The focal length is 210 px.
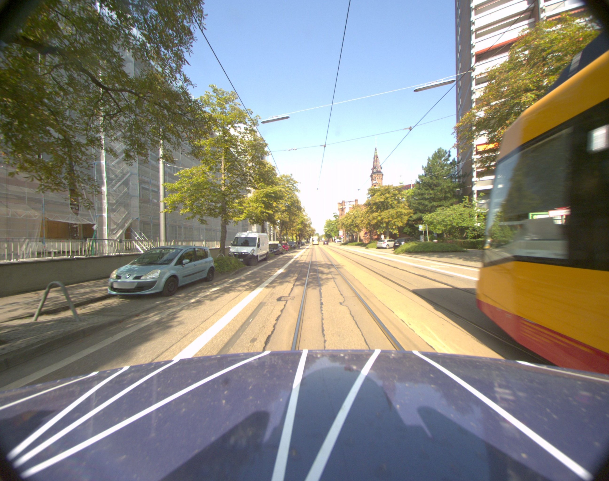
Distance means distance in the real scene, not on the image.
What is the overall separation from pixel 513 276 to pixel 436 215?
19.7 m

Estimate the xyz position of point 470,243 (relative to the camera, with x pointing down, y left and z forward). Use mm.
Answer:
(54, -16889, 21953)

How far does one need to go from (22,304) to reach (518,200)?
3354 centimetres

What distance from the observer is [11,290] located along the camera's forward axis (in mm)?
6502

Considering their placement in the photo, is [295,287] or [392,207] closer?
[295,287]

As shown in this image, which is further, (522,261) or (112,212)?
(112,212)

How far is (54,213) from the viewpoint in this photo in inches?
569

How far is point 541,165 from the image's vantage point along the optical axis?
10734mm

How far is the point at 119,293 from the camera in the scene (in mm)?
5932

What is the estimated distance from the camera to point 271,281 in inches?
356

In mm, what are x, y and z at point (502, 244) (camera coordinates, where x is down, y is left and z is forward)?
(99, -16622, 18079)

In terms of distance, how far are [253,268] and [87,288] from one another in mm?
8087

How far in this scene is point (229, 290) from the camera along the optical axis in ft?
25.8

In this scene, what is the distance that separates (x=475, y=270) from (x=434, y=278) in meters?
3.97

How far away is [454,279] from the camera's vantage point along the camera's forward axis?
819 centimetres

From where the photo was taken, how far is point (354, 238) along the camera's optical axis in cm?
7571

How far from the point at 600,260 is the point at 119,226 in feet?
90.0

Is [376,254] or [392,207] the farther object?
[392,207]

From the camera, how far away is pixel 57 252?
49.6 feet

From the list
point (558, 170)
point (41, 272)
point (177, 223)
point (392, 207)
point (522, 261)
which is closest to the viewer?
point (41, 272)

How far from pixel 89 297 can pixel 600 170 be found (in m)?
10.8

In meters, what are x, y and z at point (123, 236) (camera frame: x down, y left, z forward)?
(-0.53, 15.51, 18.19)

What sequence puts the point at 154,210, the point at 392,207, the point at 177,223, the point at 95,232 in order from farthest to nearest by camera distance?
the point at 392,207, the point at 177,223, the point at 154,210, the point at 95,232
